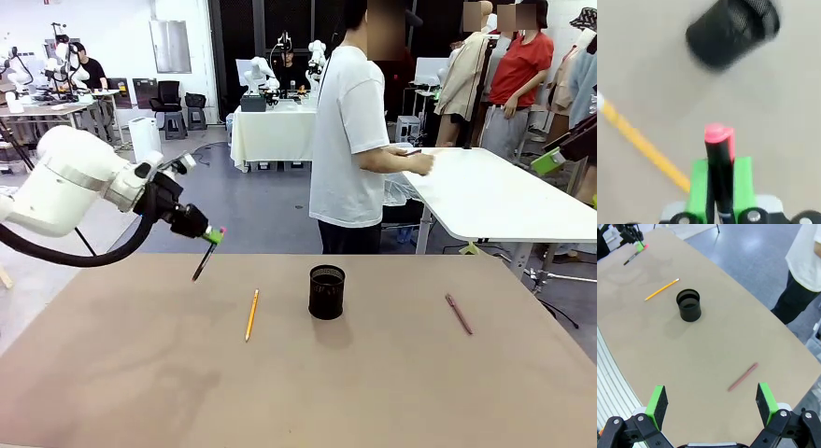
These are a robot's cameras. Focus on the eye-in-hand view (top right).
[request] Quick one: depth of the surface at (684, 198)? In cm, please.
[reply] Its depth is about 37 cm.
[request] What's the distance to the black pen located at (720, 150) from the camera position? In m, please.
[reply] The black pen located at (720, 150) sits about 0.14 m away.
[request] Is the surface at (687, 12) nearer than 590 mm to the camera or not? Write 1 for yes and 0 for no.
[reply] 1
